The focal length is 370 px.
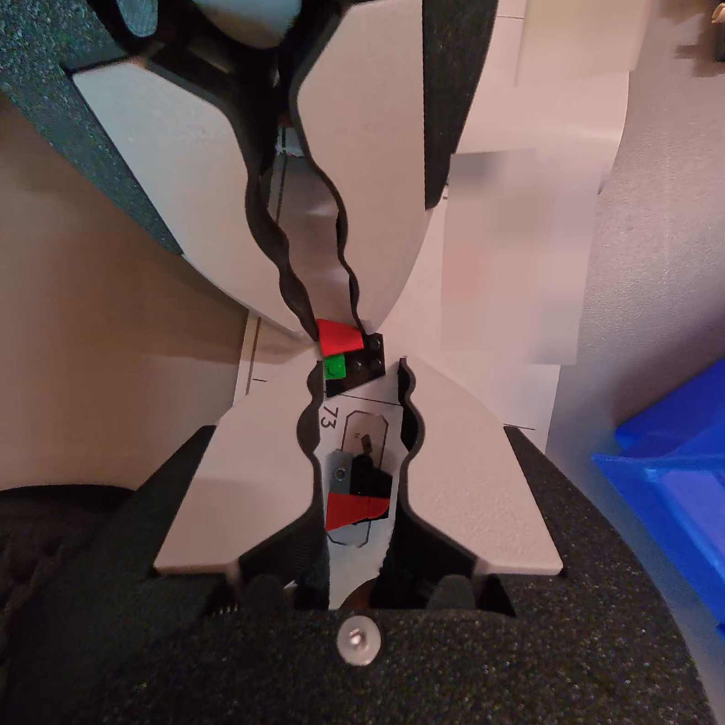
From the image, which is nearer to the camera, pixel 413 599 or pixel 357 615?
pixel 357 615

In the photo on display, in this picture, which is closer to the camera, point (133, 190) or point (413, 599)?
point (133, 190)

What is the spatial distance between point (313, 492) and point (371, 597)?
0.09 m

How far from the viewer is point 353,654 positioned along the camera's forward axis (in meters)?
0.05

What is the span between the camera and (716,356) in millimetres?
137

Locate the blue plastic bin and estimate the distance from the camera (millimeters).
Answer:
(711, 517), 87 millimeters

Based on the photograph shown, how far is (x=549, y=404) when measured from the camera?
0.14 m

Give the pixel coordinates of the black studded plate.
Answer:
(361, 367)

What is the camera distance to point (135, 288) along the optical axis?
0.17 metres

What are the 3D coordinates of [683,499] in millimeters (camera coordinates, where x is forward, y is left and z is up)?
(88, -79, -34)

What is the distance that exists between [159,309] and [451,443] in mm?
141

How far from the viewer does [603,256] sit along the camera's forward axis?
0.474 ft

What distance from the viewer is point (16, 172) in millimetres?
177

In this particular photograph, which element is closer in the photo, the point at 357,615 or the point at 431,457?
the point at 357,615

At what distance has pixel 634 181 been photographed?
0.14 meters

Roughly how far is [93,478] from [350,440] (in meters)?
0.12

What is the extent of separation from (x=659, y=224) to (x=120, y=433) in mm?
236

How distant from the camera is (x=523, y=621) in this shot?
5.2 centimetres

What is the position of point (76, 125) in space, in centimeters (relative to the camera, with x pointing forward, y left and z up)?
(8.1, 5.9, 4.8)
